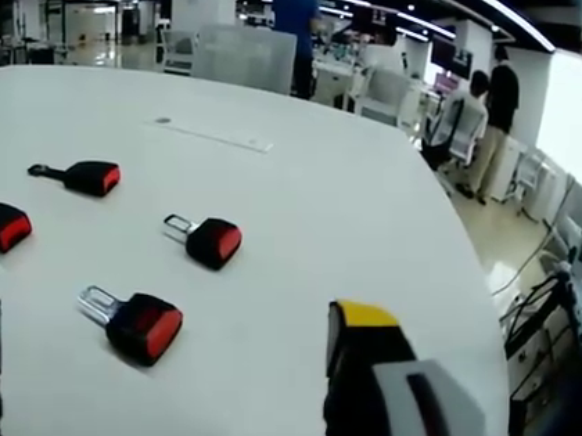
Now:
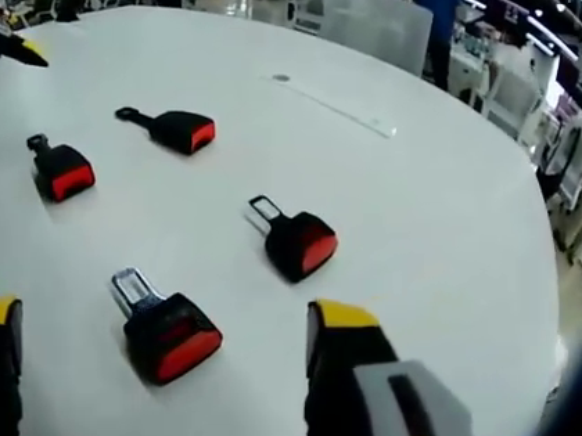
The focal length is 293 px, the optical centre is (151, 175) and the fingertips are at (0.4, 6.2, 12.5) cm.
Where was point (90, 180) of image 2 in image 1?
[28, 228]
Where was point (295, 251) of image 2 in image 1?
[211, 246]
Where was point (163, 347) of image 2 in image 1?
[141, 332]
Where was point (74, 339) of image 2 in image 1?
[62, 351]
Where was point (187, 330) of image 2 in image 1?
[156, 314]
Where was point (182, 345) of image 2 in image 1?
[154, 327]
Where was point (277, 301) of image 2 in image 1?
[209, 284]
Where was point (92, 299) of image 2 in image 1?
[65, 317]
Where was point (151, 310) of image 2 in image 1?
[123, 308]
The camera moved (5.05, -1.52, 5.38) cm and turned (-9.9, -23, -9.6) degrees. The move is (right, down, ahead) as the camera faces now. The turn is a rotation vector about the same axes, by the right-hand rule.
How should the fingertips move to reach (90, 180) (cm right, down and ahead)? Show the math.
Match in image 1: (28, 228)
Lens distortion: too large to triangulate
Estimated depth ≈ 29.6 cm
Right of the camera = (x - centre x) · depth / focal length = (90 - 151) · 29.6 / 293 = -6.2 cm
Down from the camera = (y - centre y) · depth / focal length = (180 - 175) · 29.6 / 293 = 0.5 cm
Offset = (right, down, depth) - fingertips = (-6.2, 0.5, 29.6) - (0.4, 6.2, 12.5) = (-6.6, -5.7, 17.1) cm
Is that point where the fingertips would close? no
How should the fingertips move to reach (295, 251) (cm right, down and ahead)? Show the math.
Match in image 1: (211, 246)
Lens distortion: too large to triangulate
Estimated depth ≈ 19.2 cm
Right of the camera ≈ 10.6 cm
Down from the camera ≈ 5.6 cm
Offset = (right, down, depth) - fingertips = (10.6, 5.6, 19.2) - (0.4, 6.2, 12.5) = (10.2, -0.6, 6.7) cm
Is that point where the fingertips would close? no
